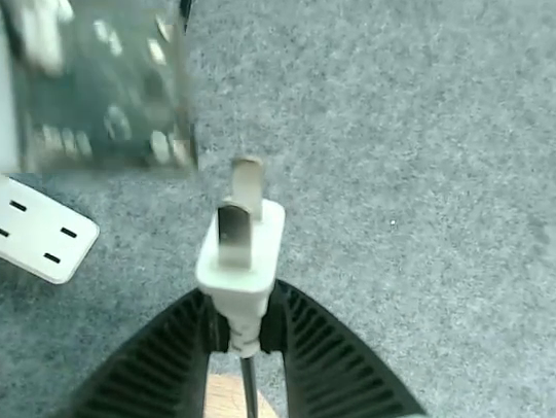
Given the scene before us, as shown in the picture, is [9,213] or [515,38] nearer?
[9,213]

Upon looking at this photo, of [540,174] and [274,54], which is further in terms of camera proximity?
[540,174]

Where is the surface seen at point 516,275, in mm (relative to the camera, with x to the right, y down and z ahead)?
(126, 35, 244)

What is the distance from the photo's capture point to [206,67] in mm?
215

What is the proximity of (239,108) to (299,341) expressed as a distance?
13.9 cm

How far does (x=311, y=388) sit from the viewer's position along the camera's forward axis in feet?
0.301

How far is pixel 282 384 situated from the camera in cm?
22.5

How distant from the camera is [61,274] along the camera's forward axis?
19.7 cm

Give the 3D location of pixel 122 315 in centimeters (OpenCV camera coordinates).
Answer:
(-7.1, 4.9, 21.3)

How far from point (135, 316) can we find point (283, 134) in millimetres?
109

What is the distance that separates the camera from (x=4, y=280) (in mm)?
205

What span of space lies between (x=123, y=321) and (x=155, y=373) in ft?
0.429

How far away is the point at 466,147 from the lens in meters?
0.236

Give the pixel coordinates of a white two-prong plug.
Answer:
[239, 243]

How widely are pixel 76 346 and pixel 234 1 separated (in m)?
0.173

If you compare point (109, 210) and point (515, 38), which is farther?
point (515, 38)

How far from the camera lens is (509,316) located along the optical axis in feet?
0.800

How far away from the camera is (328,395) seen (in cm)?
8.9
